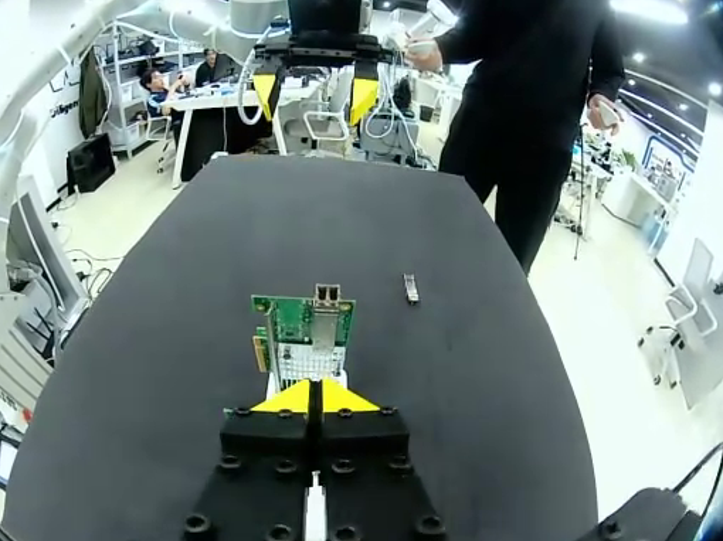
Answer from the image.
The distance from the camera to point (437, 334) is 35.4 cm.
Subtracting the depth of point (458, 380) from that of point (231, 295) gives 5.4 cm.
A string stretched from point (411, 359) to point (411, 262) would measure 17.2 cm.
